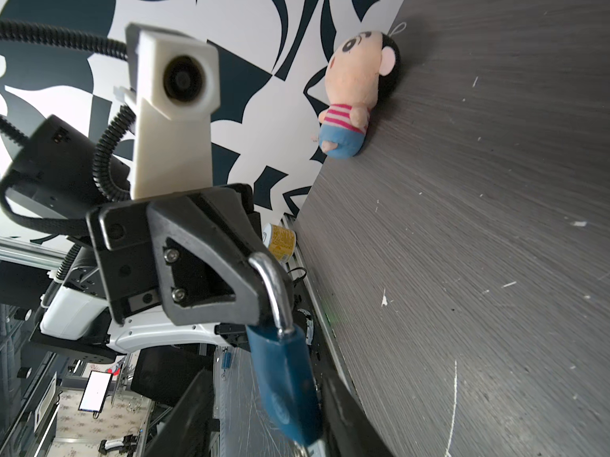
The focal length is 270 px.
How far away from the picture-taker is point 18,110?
0.431 meters

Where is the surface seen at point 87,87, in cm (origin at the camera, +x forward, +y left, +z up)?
(44.8, 40.7, 24.8)

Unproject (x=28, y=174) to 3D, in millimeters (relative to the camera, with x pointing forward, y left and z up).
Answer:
(145, 174, 32)

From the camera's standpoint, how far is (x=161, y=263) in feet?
0.429

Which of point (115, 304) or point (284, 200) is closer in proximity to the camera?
point (115, 304)

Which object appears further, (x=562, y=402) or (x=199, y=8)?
(x=199, y=8)

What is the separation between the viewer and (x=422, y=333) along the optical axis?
0.288 meters

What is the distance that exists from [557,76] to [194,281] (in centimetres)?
32.3

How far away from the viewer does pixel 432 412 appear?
258mm

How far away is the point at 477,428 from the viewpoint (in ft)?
0.747

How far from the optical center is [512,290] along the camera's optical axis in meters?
0.235

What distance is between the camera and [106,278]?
126 mm

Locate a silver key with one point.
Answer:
(302, 453)

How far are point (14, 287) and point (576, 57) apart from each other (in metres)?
1.045

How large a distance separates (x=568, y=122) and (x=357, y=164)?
261 mm

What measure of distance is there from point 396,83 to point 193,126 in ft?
1.288

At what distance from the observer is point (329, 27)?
52.6cm

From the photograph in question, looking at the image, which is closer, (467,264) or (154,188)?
(154,188)
